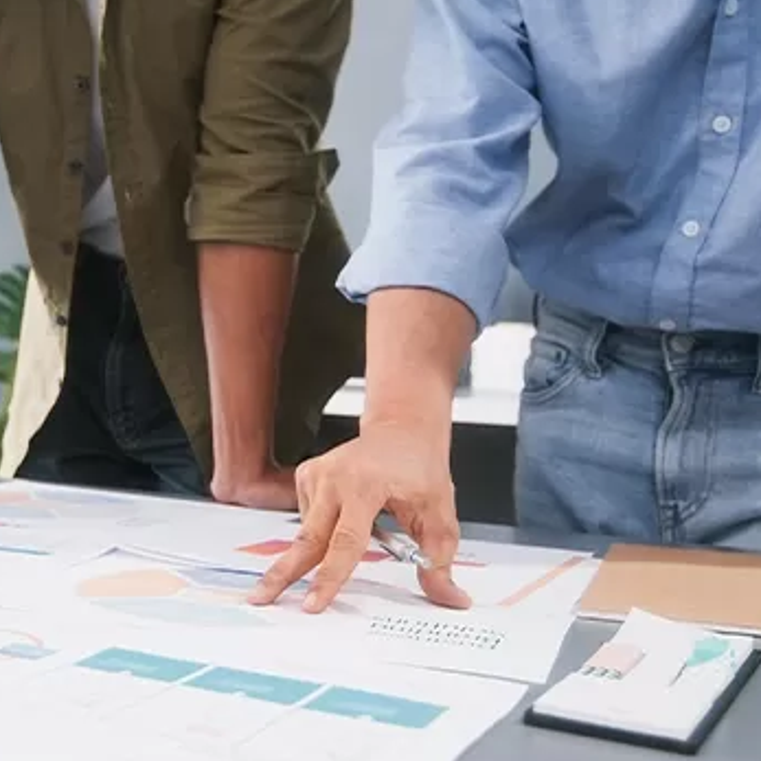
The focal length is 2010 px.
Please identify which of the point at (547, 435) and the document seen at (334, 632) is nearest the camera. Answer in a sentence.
The closer one is the document seen at (334, 632).

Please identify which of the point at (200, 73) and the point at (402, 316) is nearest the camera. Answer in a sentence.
The closer one is the point at (402, 316).

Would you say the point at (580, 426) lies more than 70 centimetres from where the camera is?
yep

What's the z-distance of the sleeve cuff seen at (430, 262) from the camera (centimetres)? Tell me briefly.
About 136 centimetres.

